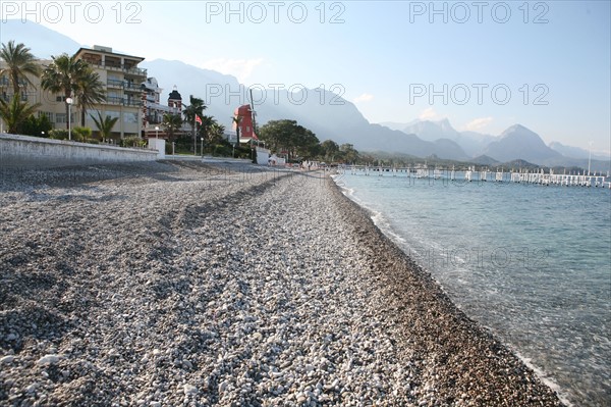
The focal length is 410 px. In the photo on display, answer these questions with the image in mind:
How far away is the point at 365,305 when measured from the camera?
8.27m

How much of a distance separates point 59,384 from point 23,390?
0.32 meters

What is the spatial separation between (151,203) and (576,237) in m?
22.6

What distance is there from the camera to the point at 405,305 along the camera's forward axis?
8.52 metres

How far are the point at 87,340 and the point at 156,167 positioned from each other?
101 feet

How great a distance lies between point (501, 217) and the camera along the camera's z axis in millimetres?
30578

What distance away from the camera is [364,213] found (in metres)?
24.8

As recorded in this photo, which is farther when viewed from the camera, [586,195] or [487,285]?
[586,195]

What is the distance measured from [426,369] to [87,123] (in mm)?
54225

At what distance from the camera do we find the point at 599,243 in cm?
2128

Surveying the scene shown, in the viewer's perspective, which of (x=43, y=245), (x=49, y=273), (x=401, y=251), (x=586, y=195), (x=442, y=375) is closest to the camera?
(x=442, y=375)

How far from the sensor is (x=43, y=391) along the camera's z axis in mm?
4008

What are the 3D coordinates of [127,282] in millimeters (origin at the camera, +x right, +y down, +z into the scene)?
(-3167, 1397, 7270)

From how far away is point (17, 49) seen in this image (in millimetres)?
37781

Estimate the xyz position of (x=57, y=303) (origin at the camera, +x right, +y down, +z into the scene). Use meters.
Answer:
(-3.61, 1.45, 5.95)

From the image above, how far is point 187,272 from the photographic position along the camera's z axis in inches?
330

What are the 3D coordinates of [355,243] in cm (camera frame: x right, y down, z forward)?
(181, 142, 1462)

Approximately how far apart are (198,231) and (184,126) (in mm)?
64469

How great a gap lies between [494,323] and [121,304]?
720cm

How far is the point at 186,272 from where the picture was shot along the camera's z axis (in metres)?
8.37

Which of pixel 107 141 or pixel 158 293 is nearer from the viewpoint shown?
pixel 158 293

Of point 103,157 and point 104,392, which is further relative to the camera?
point 103,157

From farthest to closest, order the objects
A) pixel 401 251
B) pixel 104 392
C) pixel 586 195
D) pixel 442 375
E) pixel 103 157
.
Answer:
pixel 586 195 > pixel 103 157 > pixel 401 251 > pixel 442 375 > pixel 104 392
